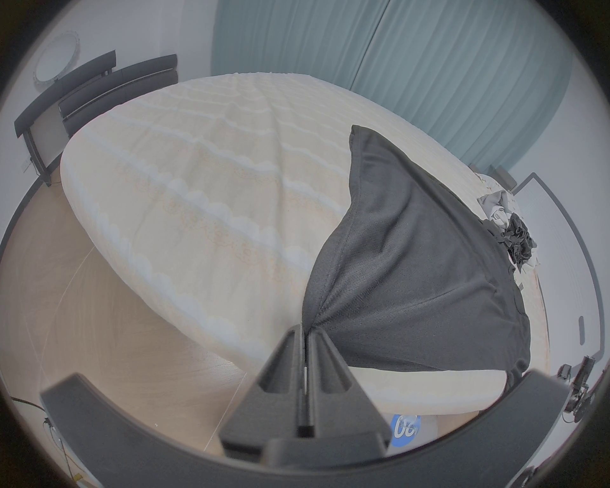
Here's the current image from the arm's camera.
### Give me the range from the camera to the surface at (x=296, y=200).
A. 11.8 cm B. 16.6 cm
B.

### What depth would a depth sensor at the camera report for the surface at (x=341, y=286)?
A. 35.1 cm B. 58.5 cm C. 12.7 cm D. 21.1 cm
C.

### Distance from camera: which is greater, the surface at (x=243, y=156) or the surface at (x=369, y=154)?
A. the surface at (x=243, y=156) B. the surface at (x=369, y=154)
B.

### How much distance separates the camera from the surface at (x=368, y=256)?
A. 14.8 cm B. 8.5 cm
A.

